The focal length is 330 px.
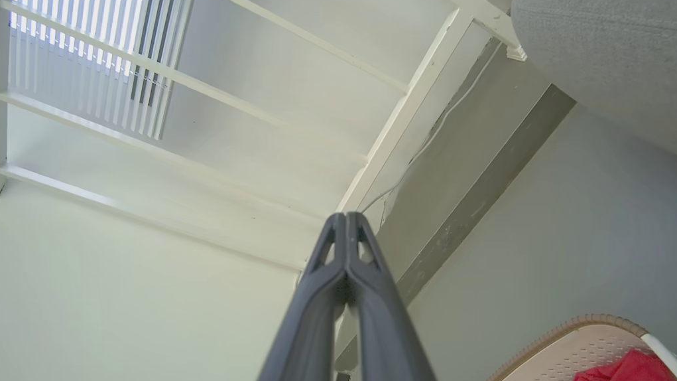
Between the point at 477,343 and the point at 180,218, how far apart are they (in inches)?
31.07

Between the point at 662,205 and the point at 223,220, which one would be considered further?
the point at 223,220

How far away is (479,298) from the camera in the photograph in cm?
64.9

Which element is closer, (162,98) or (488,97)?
(488,97)

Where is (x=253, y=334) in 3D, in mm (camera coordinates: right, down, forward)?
(-242, 414, 912)

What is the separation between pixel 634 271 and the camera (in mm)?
423

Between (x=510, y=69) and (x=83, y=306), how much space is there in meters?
1.149

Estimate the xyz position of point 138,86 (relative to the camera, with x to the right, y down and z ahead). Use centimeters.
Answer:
(-55.3, -28.7, 88.6)

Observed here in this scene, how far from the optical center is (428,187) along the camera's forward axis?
0.841 meters

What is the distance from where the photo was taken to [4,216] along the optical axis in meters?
0.761

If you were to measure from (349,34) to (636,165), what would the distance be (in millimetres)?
694

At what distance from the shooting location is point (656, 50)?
20.4 centimetres

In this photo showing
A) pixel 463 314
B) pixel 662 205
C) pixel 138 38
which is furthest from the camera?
pixel 138 38

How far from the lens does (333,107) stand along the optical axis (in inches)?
38.39

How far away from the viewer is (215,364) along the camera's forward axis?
86.0 centimetres

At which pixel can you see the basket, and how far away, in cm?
(534, 378), 38.1 cm

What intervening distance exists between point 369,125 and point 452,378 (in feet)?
2.285

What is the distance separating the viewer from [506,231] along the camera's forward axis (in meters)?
0.649
